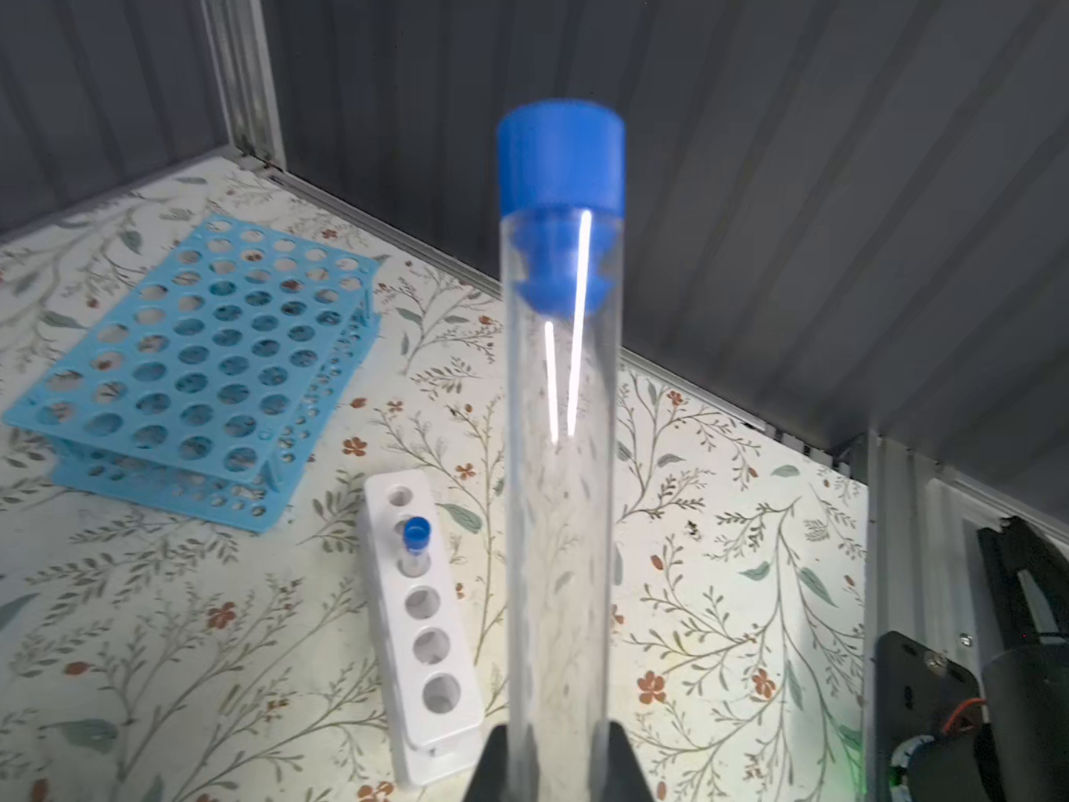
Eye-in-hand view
Which would be harder to squeeze onto a nearly full shelf, the blue cap @ <561, 138> or the blue tube rack @ <181, 409>? the blue tube rack
A snug case is made for the blue cap @ <561, 138> and another for the blue tube rack @ <181, 409>. Which case should the gripper reach for to store the blue tube rack @ <181, 409>, the bigger box or the smaller box? the bigger box
Would a gripper nudging the blue tube rack @ <181, 409> straight to the image's vertical midline push it left or right? right
